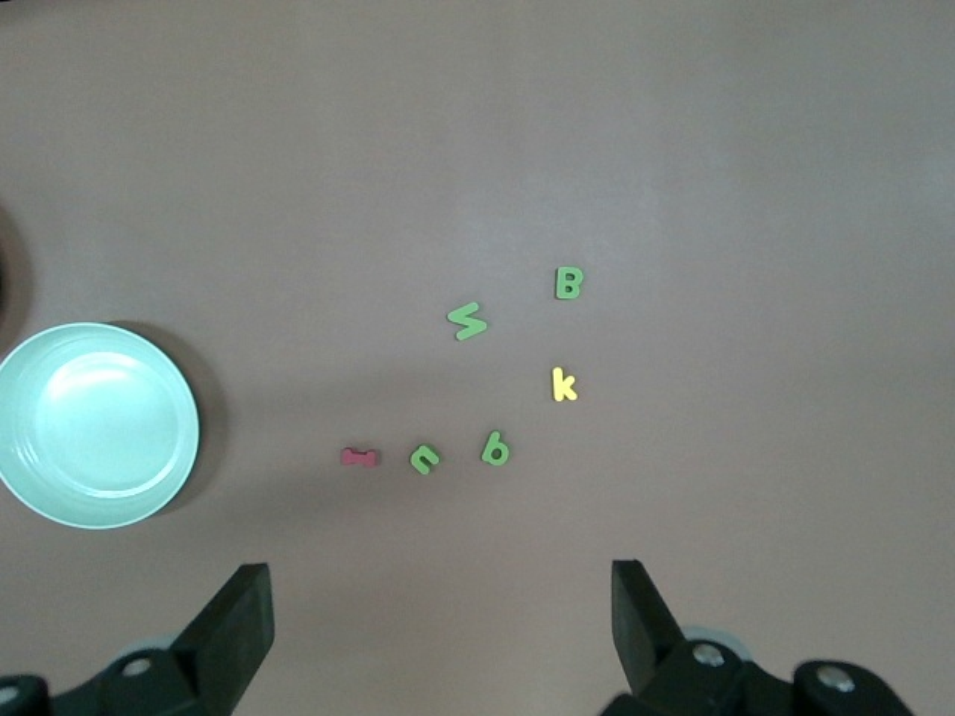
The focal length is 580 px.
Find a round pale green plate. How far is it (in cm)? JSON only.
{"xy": [97, 409], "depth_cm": 56.0}
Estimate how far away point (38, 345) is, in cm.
53.6
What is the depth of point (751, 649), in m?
0.613
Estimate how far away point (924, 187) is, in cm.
57.2
